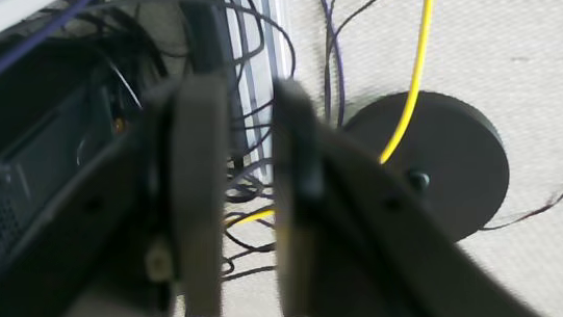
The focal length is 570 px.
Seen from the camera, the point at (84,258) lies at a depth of 0.073 m.
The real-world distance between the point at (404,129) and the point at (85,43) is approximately 0.400 m.
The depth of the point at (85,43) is 0.698 m.
